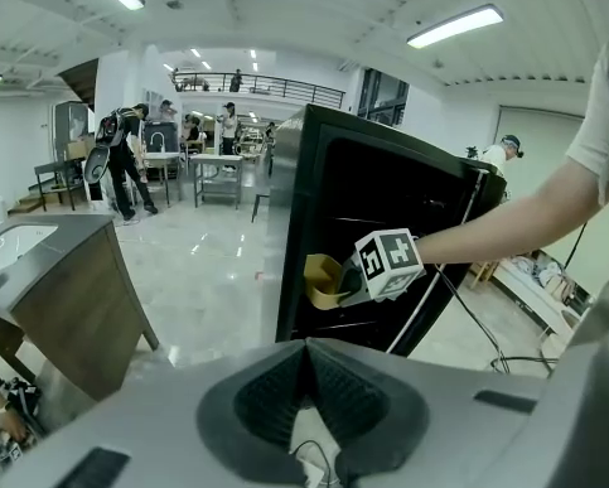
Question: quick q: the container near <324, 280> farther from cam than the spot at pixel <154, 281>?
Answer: no

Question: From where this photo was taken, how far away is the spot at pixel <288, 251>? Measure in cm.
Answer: 28.9 centimeters

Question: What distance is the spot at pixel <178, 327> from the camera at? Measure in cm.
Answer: 99.4 centimeters

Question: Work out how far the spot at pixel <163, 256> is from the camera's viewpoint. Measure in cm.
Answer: 156.0 centimeters

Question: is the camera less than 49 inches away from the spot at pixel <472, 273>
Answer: no

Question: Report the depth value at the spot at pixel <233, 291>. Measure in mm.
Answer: 1364 millimeters

